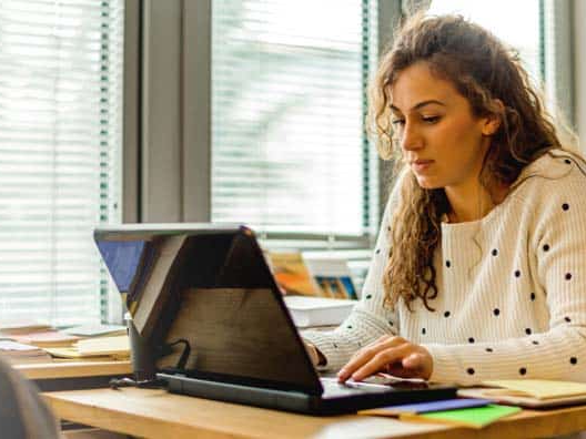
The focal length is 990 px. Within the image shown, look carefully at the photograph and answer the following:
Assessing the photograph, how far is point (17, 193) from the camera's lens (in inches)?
90.9

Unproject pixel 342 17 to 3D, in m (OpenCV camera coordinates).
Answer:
(0.15, -0.60, 2.93)

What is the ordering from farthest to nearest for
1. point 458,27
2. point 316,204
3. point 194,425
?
point 316,204 > point 458,27 > point 194,425

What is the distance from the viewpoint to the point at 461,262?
1.82m

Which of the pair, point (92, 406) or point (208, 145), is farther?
point (208, 145)

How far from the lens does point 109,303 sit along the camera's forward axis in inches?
95.9

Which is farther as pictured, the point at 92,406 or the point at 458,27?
the point at 458,27

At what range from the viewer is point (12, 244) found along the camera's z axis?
230cm

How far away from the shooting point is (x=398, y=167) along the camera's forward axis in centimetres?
227

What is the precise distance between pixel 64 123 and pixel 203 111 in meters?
0.36

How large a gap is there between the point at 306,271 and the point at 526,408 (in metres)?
1.48

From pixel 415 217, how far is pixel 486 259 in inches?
7.7

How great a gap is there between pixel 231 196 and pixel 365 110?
56cm

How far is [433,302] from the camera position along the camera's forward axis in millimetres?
1865

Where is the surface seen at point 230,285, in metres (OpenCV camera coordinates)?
(-0.08, 0.08, 1.24)

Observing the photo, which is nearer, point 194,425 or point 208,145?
point 194,425

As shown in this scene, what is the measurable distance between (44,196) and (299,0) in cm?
95

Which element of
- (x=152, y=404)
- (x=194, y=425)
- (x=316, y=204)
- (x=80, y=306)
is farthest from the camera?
(x=316, y=204)

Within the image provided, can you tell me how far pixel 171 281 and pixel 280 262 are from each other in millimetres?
1283

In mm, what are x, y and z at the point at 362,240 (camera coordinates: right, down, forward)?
(208, 62, 2984)

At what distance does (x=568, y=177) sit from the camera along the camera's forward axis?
1.70m

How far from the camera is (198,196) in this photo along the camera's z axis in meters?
2.55

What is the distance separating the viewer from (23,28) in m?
2.33
